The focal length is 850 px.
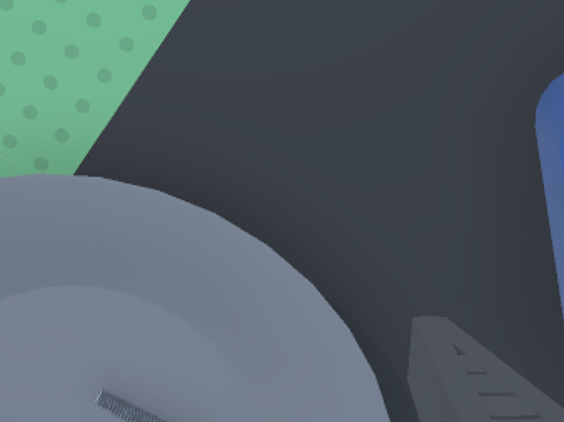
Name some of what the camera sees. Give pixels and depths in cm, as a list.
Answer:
- plate (70, 324): 35.7 cm

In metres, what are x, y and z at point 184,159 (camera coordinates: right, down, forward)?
(-0.038, -0.020, 0.331)

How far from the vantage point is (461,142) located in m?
0.324

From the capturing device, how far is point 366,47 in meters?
0.312

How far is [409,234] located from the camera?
339mm

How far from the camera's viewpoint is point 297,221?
33.9 centimetres

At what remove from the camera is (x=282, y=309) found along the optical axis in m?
0.335

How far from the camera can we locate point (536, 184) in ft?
1.080

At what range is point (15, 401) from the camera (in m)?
0.373

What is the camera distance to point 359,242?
0.341m
